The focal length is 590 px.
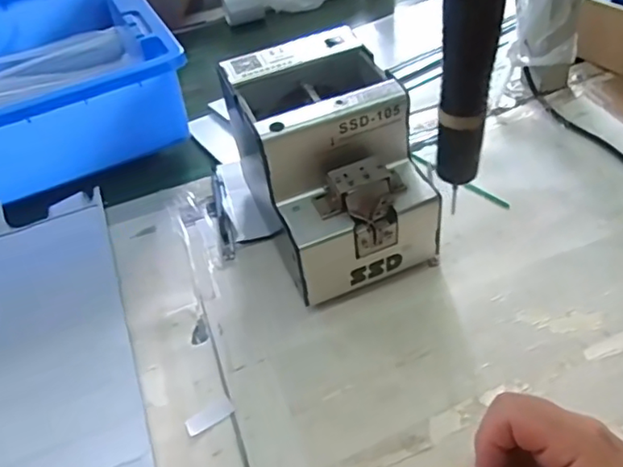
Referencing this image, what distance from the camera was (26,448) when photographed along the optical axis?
450mm

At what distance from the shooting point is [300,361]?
1.530 ft

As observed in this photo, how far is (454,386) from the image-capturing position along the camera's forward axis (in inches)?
17.08

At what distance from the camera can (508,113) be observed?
2.212 ft

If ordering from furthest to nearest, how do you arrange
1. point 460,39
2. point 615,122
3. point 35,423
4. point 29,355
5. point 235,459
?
point 615,122
point 29,355
point 35,423
point 235,459
point 460,39

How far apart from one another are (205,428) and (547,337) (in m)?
0.266

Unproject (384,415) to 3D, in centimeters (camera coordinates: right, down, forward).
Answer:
(5.3, 13.0, 42.7)

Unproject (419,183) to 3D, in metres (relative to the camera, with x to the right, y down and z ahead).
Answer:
(0.089, -0.041, 0.480)

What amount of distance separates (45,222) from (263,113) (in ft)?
0.890

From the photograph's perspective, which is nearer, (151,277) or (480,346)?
(480,346)

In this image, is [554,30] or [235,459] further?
[554,30]

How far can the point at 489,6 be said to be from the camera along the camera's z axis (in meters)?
0.359

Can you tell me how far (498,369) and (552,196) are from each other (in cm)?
20.6

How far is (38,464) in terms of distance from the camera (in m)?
0.436

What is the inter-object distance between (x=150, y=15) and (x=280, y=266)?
378 millimetres

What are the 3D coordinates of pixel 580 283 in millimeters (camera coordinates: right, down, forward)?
(225, 42, 486)

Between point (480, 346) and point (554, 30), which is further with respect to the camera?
point (554, 30)

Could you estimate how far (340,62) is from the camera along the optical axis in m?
0.507

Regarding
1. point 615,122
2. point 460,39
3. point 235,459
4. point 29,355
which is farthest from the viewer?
point 615,122

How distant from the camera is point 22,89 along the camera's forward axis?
0.804 meters

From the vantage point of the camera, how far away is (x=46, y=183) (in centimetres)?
62.3

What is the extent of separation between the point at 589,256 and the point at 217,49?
691 millimetres

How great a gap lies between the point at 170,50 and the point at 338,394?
0.398 meters
